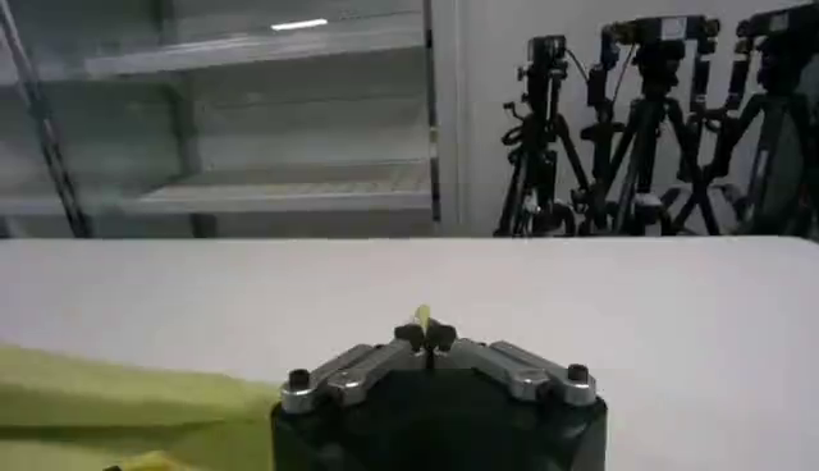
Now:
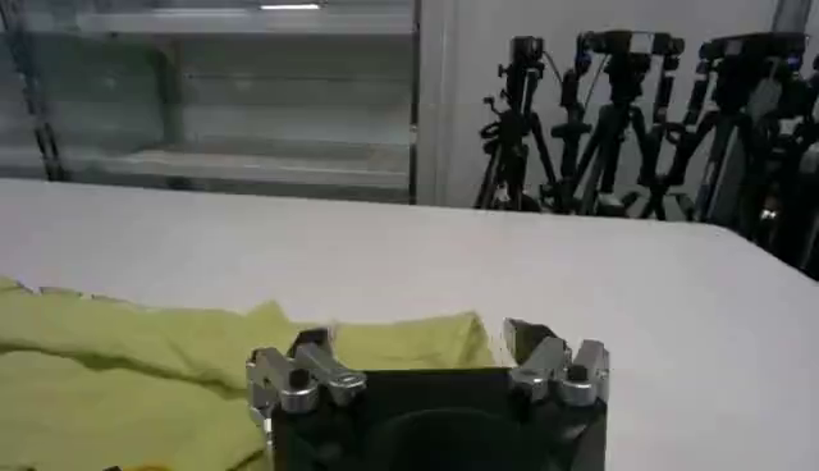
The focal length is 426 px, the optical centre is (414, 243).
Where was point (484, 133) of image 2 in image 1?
[506, 140]
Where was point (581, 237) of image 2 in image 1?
[640, 263]
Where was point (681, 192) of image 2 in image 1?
[727, 183]
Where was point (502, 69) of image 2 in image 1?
[522, 72]
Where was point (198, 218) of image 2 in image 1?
[213, 271]
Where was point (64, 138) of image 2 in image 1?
[82, 185]
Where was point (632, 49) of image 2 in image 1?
[663, 36]
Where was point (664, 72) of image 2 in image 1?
[700, 56]
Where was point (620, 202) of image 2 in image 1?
[659, 201]
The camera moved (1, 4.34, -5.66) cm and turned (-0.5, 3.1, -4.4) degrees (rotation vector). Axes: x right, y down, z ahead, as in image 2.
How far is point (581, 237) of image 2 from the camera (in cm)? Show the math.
Match in image 1: (640, 263)
Lens distortion: small
With the camera's turn undone = (640, 263) rotated by (0.5, -3.1, 4.4) degrees = (609, 275)
Disparity in y = 275 - 237 = 38 px
Pixels from centre = 275 - 243 = 32 px
Depth = (focal length * move down - pixels from centre * move ahead) / disparity = (426 * 4.34 - 32 * (-5.66)) / 38 = (1848.84 - (-181.12)) / 38 = 2029.96 / 38 = 53.4 cm
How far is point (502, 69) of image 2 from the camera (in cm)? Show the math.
Match in image 1: (522, 72)
Lens distortion: small
With the camera's turn undone = (522, 72) rotated by (0.5, -3.1, 4.4) degrees = (511, 78)
Disparity in x = 511 - 502 = 9 px, too small to triangulate
Depth ≈ 109.4 cm
